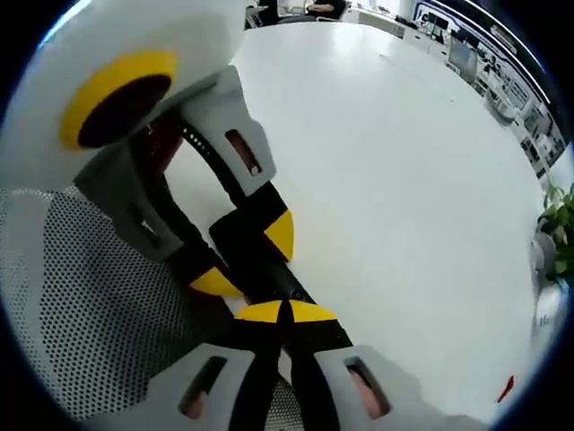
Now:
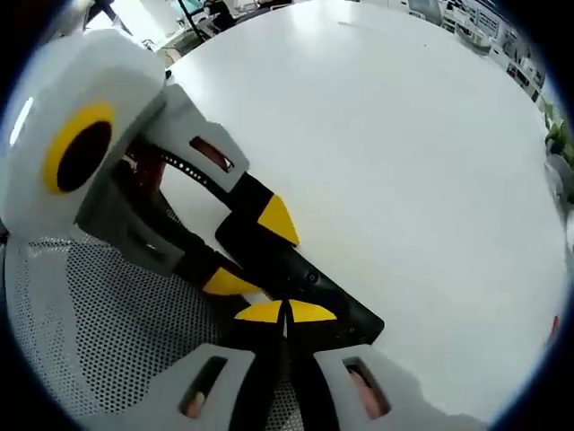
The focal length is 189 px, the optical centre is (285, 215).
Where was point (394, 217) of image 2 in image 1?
[381, 257]
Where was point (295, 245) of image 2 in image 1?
[287, 261]
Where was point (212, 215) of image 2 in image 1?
[209, 206]
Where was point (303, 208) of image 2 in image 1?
[301, 226]
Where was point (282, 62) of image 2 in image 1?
[316, 76]
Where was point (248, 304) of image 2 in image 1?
[224, 305]
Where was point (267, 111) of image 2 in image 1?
[289, 120]
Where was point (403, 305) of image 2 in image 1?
[370, 338]
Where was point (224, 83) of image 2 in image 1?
[254, 78]
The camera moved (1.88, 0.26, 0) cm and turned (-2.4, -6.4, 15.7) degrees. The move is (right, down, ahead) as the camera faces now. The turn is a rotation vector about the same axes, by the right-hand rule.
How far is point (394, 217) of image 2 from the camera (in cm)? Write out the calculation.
Match in image 1: (381, 257)
Lens distortion: too large to triangulate
Estimated depth ≈ 15.7 cm
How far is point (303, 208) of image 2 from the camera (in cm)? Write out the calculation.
Match in image 1: (301, 226)
Lens distortion: small
Corrected for the turn = (301, 226) rotated by (2.4, 6.4, -15.7) degrees = (324, 211)
Disparity in x = 324 - 303 = 21 px
Pixels from centre = 324 - 285 = 39 px
Depth = (focal length * move right - pixels from centre * move ahead) / disparity = (189 * 1.88 - 39 * 0) / 21 = (355.32 - 0) / 21 = 355.32 / 21 = 16.9 cm
